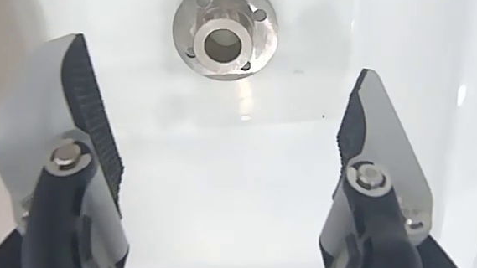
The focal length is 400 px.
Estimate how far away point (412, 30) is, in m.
0.212
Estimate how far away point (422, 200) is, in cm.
8.7
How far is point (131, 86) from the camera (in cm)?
24.1
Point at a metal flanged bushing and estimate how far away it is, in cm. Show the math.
Pixel: (224, 24)
Opposite edges: (173, 29), (277, 29)
Size in pixels = 277 - 173 = 104 px
Physical size: about 5.5 cm
Distance = focal length * physical size / size in pixels = 400 * 5.5 / 104 = 21.2 cm
